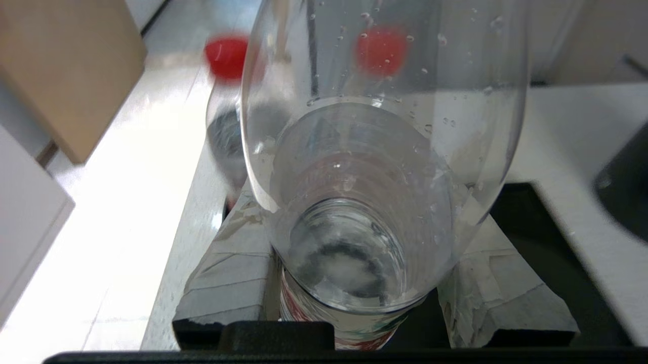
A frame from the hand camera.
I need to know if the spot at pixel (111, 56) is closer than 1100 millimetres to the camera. nope
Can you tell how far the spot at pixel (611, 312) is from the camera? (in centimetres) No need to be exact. roughly 28 centimetres
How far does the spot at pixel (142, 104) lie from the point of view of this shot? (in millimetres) roughly 2006 millimetres
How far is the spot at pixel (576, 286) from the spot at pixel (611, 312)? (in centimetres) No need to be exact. roughly 3 centimetres
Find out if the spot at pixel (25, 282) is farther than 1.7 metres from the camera nope
